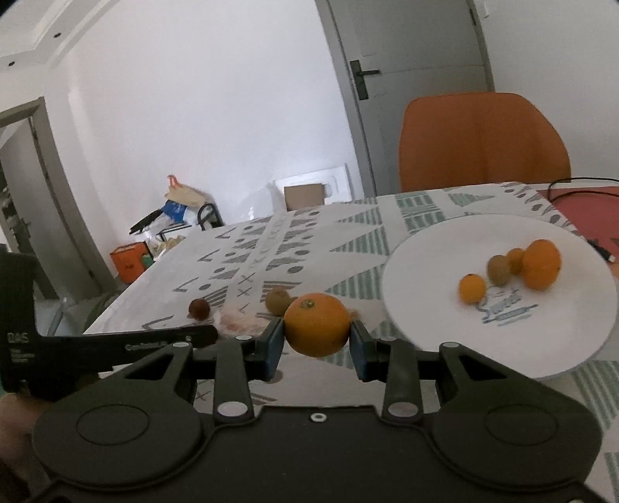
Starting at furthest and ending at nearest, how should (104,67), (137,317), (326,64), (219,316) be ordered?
(104,67) → (326,64) → (137,317) → (219,316)

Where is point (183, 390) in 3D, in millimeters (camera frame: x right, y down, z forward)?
(-35, 38, 69)

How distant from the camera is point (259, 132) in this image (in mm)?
1620

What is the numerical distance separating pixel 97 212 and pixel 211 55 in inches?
67.64

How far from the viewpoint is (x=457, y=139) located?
605mm

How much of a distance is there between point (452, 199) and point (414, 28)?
4.513 feet

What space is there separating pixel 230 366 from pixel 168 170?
2.115 metres

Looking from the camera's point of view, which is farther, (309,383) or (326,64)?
(326,64)

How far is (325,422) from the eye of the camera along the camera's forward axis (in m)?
0.053

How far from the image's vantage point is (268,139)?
64.25 inches

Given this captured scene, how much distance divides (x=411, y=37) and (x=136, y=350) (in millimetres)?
1704

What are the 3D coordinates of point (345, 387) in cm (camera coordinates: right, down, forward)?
(2.5, 9.5, 18.7)

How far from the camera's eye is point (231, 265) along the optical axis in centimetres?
39.8

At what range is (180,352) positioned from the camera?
0.082 m

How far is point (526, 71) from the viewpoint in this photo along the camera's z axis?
804 millimetres

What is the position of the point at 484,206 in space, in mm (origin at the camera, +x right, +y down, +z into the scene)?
(243, -64, 350)

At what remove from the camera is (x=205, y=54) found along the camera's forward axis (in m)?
1.405

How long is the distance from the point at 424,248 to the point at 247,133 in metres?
1.622

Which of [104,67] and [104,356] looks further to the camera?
[104,67]

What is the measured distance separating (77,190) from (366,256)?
273.1 centimetres

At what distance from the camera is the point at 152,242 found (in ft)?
6.480

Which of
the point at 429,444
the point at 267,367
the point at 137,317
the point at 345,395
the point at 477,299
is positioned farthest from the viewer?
the point at 137,317

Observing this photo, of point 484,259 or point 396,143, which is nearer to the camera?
point 484,259
